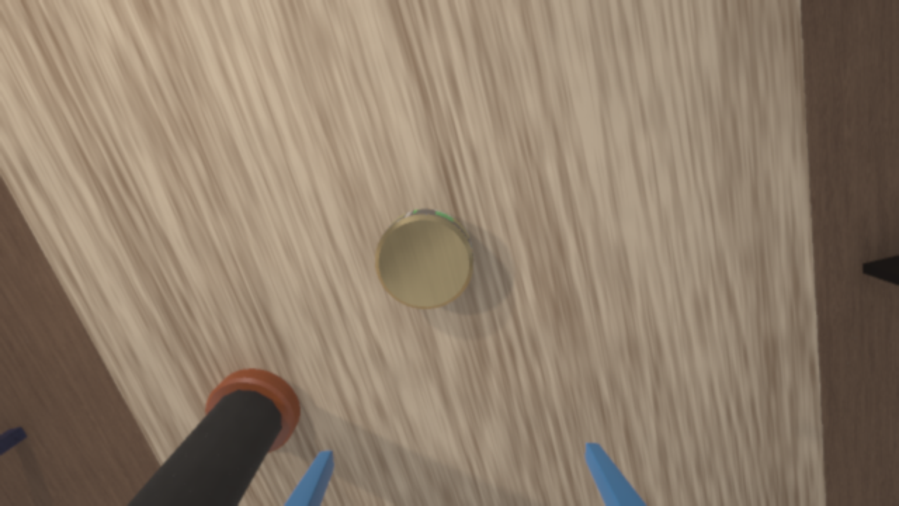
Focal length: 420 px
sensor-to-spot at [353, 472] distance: 46.2 cm
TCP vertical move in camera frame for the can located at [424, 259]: up
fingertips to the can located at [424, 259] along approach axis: 22.7 cm
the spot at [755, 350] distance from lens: 41.2 cm
